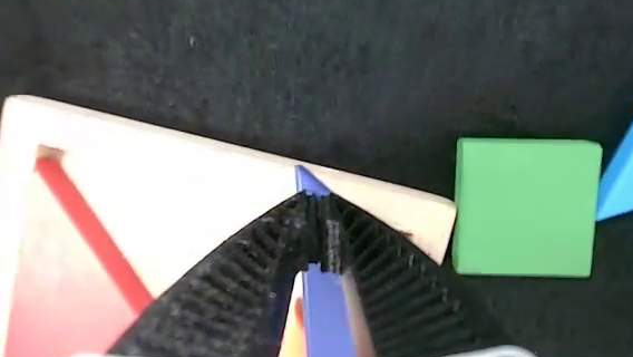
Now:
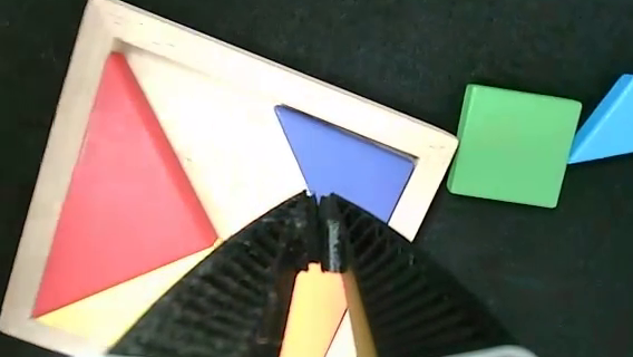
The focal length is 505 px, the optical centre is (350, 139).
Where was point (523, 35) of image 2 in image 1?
[515, 73]
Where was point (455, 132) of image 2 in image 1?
[451, 197]
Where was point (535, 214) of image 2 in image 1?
[566, 288]
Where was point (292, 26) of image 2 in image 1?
[243, 101]
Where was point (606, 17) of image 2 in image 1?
[614, 39]
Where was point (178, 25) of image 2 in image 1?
[112, 119]
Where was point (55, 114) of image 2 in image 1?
out of view
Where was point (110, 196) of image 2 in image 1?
[62, 324]
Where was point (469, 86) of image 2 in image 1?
[460, 141]
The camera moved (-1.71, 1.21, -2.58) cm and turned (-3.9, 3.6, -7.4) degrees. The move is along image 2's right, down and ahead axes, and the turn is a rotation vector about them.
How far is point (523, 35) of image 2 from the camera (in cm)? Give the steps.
Match in image 1: (515, 73)
Lens distortion: small
Corrected for the turn = (515, 73) rotated by (3.9, -3.6, 7.4) degrees = (491, 59)
Disparity in x = 491 - 523 = -32 px
Pixels from centre = 491 - 350 = 141 px
Depth = (focal length · move right - pixels from centre · move ahead) / disparity = (505 · (-1.71) - 141 · (-2.58)) / (-32) = (-863.55 - (-363.78)) / (-32) = -499.77 / (-32) = 15.6 cm
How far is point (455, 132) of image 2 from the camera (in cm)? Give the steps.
Match in image 1: (451, 197)
Lens distortion: small
Corrected for the turn = (451, 197) rotated by (3.9, -3.6, 7.4) degrees = (412, 172)
Disparity in x = 412 - 455 = -43 px
Pixels from centre = 412 - 350 = 62 px
Depth = (focal length · move right - pixels from centre · move ahead) / disparity = (505 · (-1.71) - 62 · (-2.58)) / (-43) = (-863.55 - (-159.96)) / (-43) = -703.59 / (-43) = 16.4 cm
